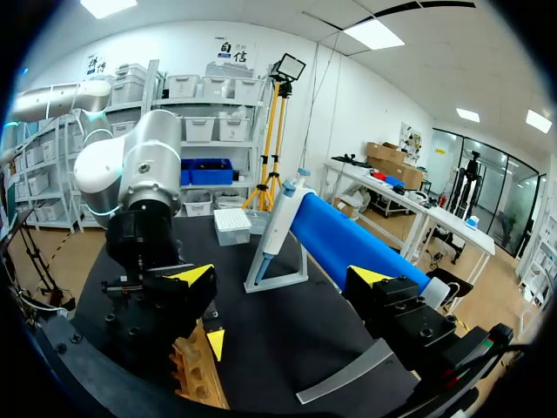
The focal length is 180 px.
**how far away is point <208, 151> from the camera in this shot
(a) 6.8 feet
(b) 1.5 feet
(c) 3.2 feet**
a

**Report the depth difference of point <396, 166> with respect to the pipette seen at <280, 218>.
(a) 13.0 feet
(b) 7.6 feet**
b

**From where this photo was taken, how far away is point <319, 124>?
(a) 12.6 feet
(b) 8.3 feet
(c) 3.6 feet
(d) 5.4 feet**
b

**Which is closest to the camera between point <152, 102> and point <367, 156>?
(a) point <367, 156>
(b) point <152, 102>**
b

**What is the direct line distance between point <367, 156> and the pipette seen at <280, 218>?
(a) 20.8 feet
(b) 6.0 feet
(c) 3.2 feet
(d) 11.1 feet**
d

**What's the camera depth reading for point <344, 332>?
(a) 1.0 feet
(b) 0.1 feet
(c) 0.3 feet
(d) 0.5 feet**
a

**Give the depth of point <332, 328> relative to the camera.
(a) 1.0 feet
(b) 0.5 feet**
a

